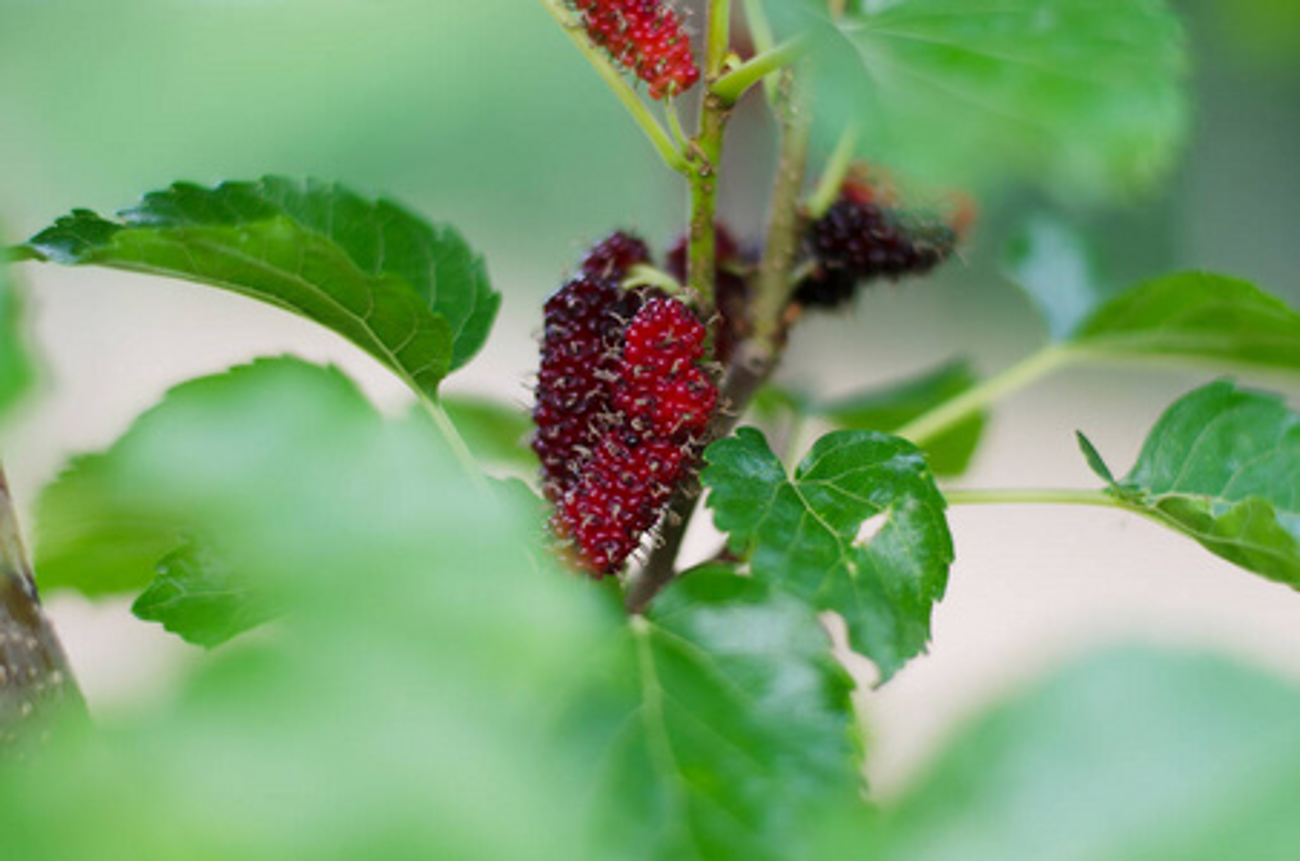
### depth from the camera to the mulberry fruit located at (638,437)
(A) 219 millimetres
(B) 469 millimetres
(A) 219 millimetres

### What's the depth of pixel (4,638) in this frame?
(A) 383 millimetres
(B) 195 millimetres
(B) 195 millimetres

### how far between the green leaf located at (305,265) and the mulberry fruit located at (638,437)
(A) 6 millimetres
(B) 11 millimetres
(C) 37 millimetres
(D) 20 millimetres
(C) 37 millimetres

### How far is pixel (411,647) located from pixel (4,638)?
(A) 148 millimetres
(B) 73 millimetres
(B) 73 millimetres

